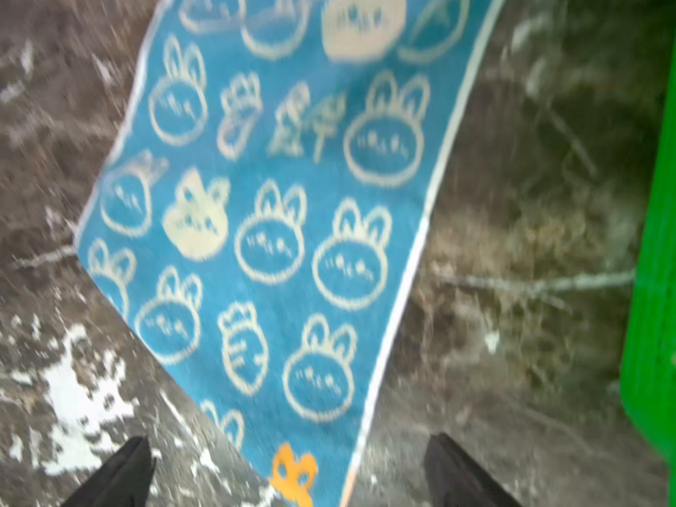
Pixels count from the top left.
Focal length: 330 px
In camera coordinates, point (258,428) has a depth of 220 millimetres.
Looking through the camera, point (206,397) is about 222 millimetres away.
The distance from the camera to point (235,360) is 231 millimetres.
